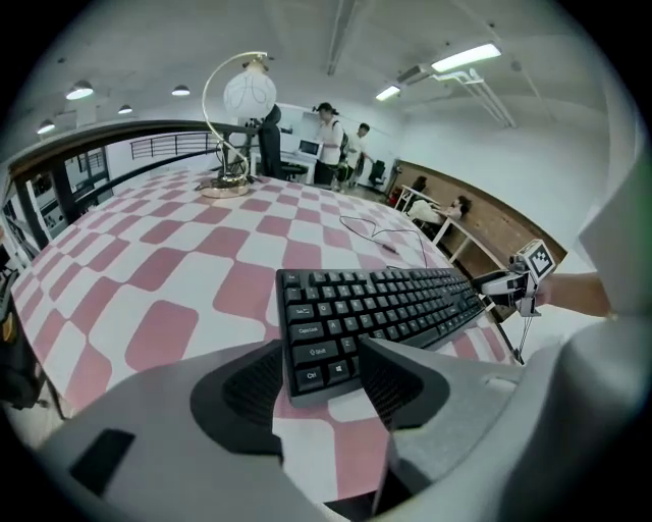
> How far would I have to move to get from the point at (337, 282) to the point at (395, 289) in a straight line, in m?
0.09 metres
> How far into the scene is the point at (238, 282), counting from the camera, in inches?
8 inches
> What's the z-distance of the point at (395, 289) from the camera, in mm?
210 millimetres
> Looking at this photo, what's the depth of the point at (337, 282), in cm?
18 centimetres
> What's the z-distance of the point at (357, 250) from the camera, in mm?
340 millimetres
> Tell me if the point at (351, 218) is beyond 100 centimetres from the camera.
no
